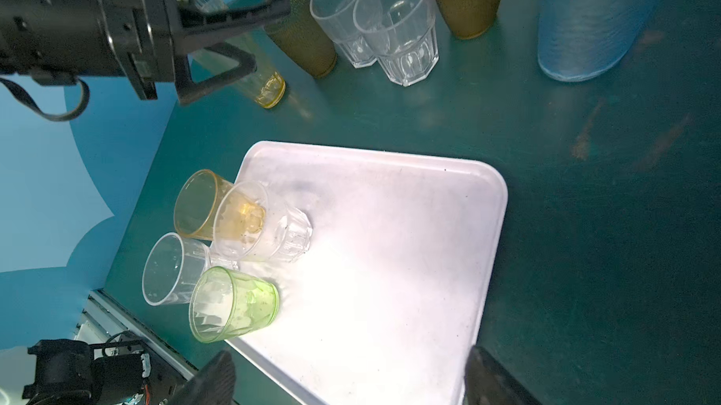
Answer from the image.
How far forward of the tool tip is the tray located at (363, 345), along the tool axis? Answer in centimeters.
Approximately 12.5 cm.
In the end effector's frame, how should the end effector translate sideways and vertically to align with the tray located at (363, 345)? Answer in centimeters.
Right: 2.3 cm, down: 15.2 cm.
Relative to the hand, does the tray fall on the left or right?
Right.
